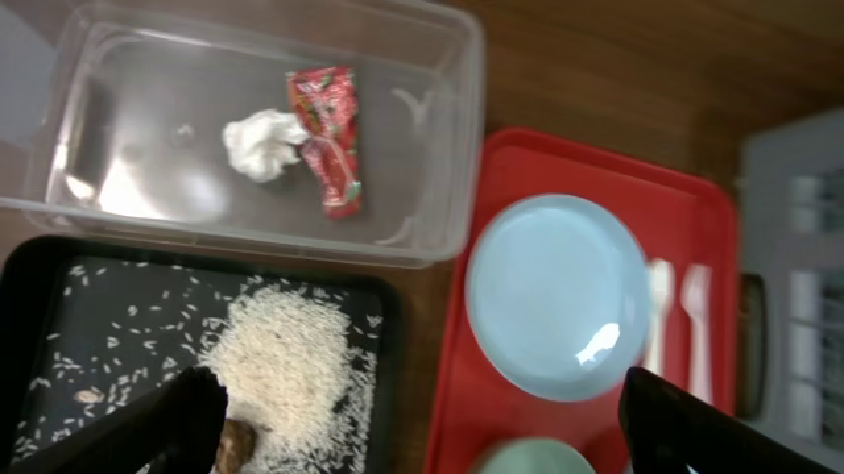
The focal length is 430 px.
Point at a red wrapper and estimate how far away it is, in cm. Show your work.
Location: (321, 90)
Endpoints: (319, 70), (339, 216)
Size in the image = √((339 - 319)² + (216 - 70)²) = 147 px
Real size ≈ 12.8 cm
Depth = focal length · real size / size in the image = 430 · 12.8 / 147 = 37.4 cm
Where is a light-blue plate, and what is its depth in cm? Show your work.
Location: (558, 294)
Endpoints: (558, 195), (558, 400)
Size in the image = 400 - 195 = 205 px
Real size ≈ 18.5 cm
Depth = focal length · real size / size in the image = 430 · 18.5 / 205 = 38.8 cm
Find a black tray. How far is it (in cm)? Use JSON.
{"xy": [48, 298], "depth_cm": 30.9}
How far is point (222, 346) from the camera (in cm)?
33.2
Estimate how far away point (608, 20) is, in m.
0.463
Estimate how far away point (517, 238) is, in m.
0.398
